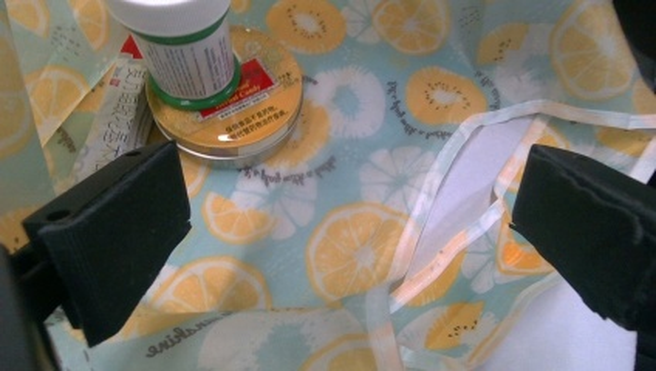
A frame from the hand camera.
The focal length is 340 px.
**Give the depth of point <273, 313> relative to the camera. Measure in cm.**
approx. 10.7 centimeters

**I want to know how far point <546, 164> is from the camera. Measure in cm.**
approx. 7.6 centimeters

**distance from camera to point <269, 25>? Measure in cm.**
approx. 19.9 centimeters

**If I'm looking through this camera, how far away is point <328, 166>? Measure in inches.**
approx. 6.6 inches

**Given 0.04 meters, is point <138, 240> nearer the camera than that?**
no

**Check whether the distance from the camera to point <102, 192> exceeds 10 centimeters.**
no

